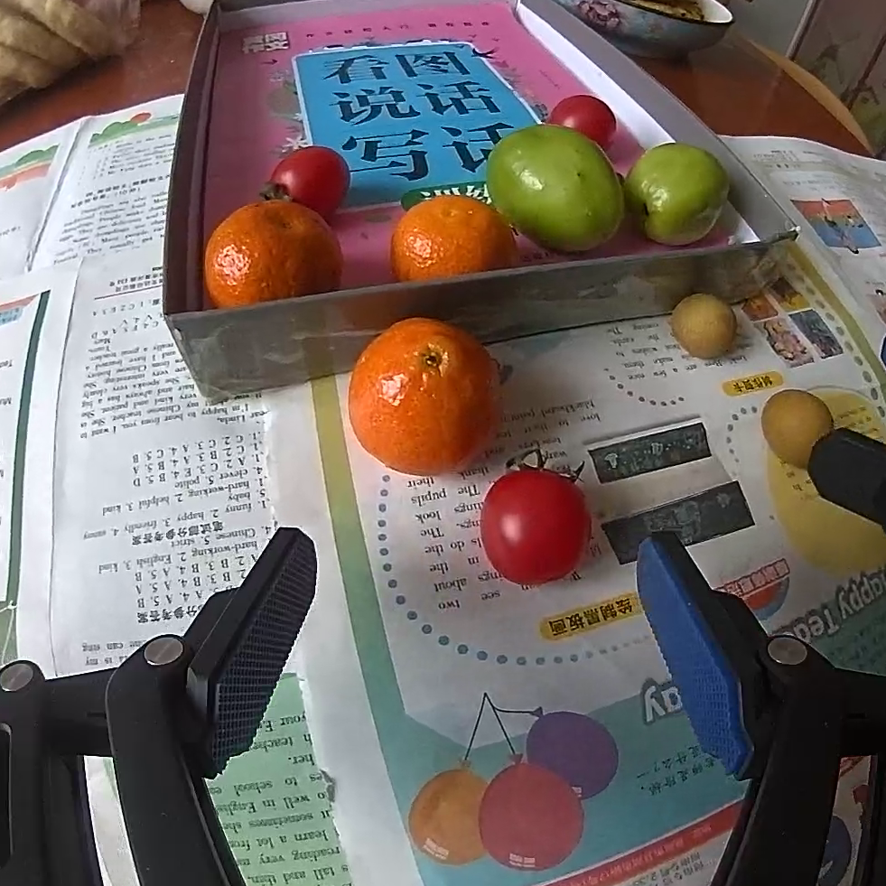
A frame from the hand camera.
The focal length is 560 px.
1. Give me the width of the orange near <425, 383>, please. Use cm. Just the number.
3.9
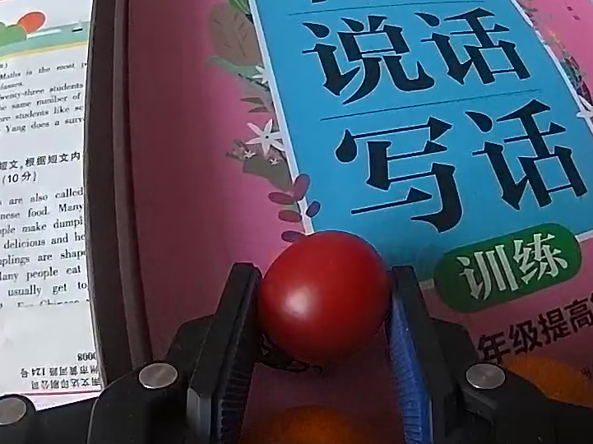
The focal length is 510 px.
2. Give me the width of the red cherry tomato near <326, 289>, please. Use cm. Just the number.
3.0
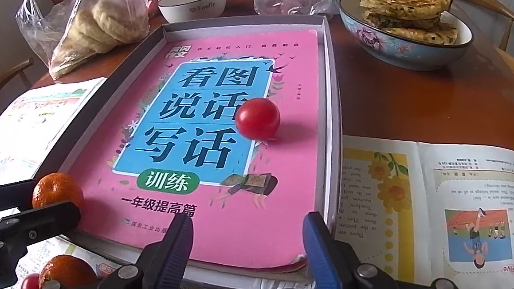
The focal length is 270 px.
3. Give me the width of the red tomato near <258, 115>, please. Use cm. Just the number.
3.1
